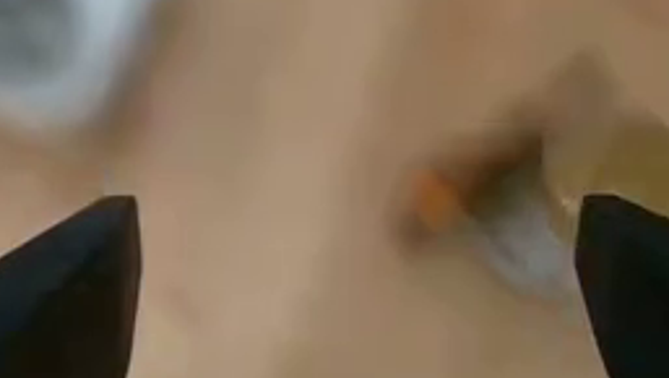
which one is more distant the spot at <66, 92> or the spot at <441, 71>
A) the spot at <441, 71>
B) the spot at <66, 92>
A

Estimate the camera's range to the spot at <344, 37>.
A) 0.901 meters
B) 1.880 meters
C) 3.924 meters
D) 0.432 meters
D

How far is the spot at <545, 199> from where the picture was taken?
A) 0.209 meters
B) 0.331 meters
B

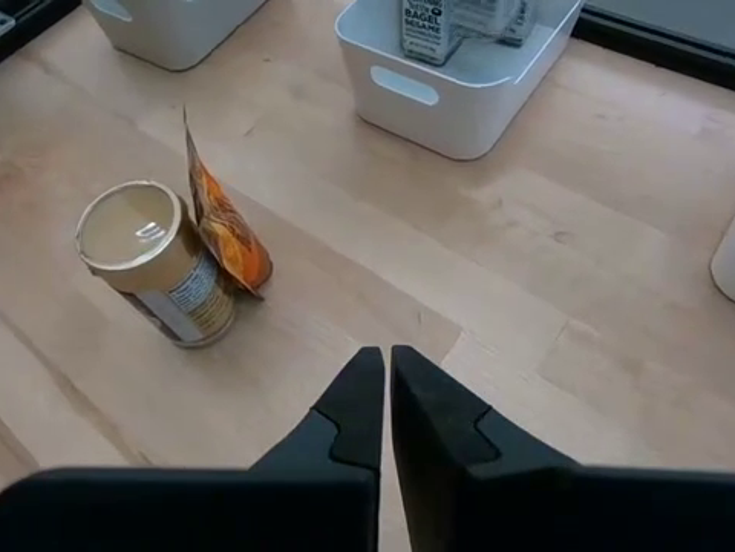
which one is more distant the spot at <202, 394> or the spot at <39, 167>
A) the spot at <39, 167>
B) the spot at <202, 394>
A

Estimate the camera's range to the spot at <48, 48>.
A) 0.809 meters
B) 0.208 meters
C) 0.327 meters
D) 0.514 meters
D

How far is the spot at <124, 166> from where the picture was taken?
A) 0.265 meters
B) 0.422 meters
B

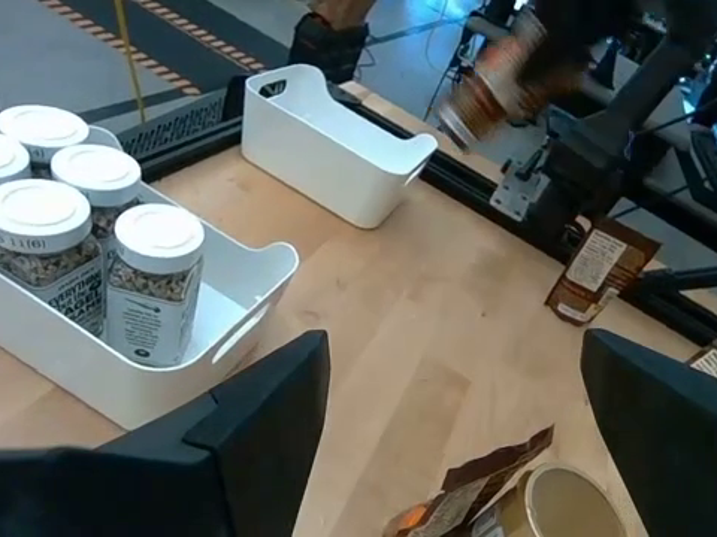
which one is more distant the spot at <398, 182> or the spot at <413, 224>
A) the spot at <398, 182>
B) the spot at <413, 224>
B

Estimate the camera's range to the spot at <528, 387>.
A) 0.236 meters
B) 0.439 meters
B

How far is the spot at <332, 206> from where the picture was taken?
A) 0.527 meters
B) 0.358 meters
A

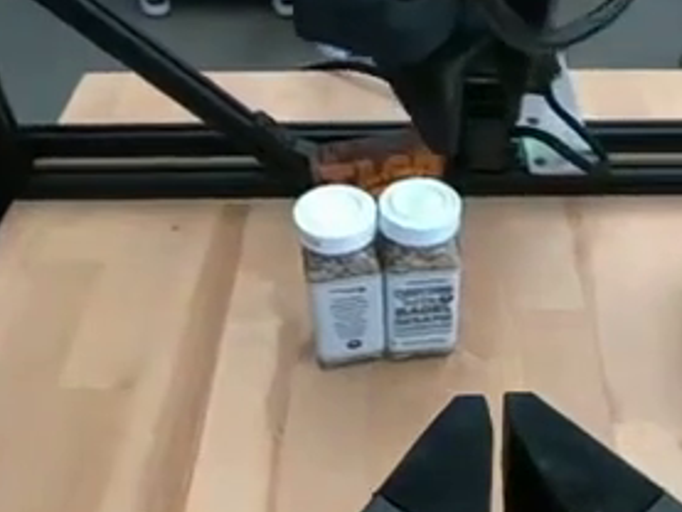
which one is more distant the spot at <414, 380> or the spot at <633, 57>
A) the spot at <414, 380>
B) the spot at <633, 57>
B

Estimate the camera's range to the spot at <28, 284>.
A) 0.144 meters
B) 0.227 meters
C) 0.357 meters
D) 0.562 meters
D

How far is the spot at <670, 217> from where the picture was taken?
A) 0.570 meters
B) 0.329 meters
A

